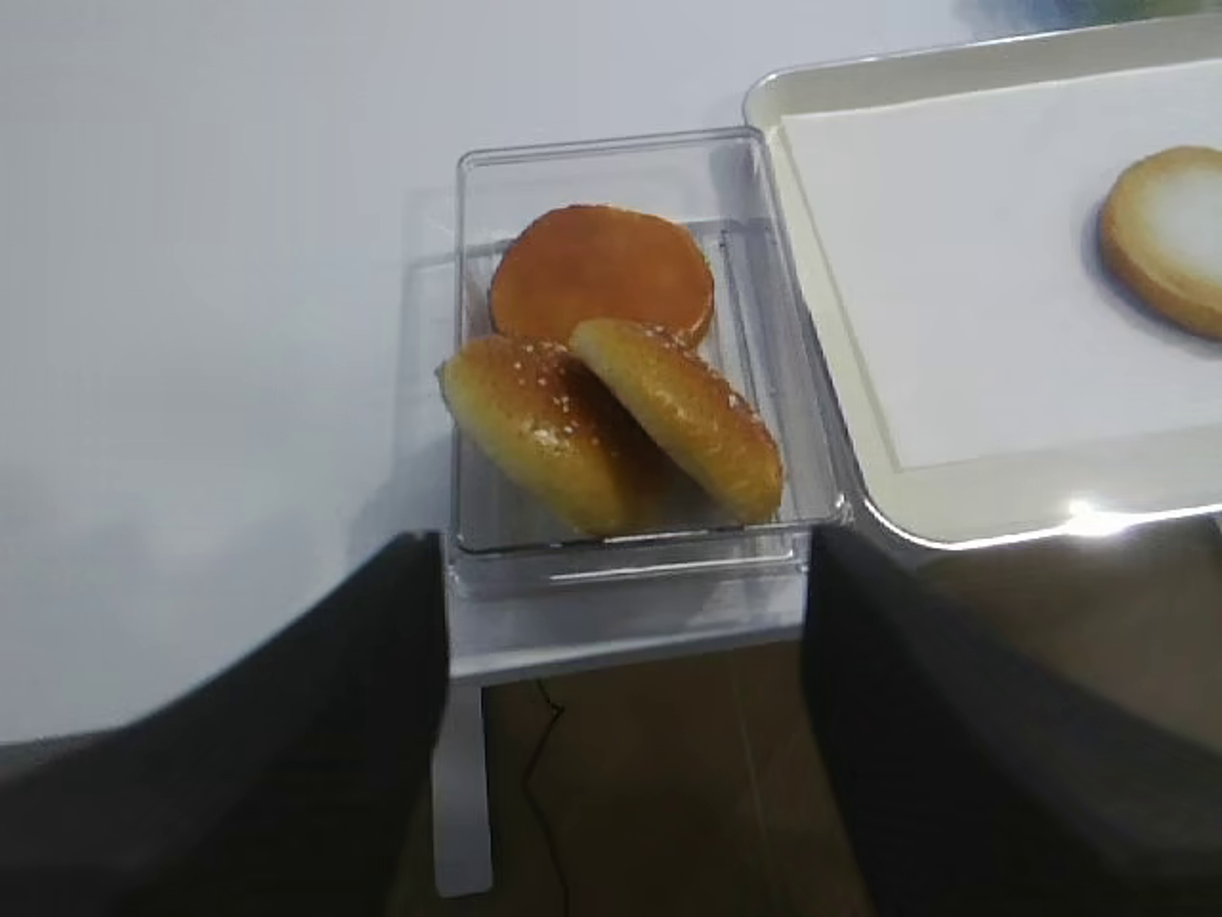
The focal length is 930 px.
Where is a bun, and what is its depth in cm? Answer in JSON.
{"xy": [684, 405], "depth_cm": 29.2}
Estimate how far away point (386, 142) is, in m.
0.483
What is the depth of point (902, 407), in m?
0.382
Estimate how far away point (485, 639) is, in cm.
34.2
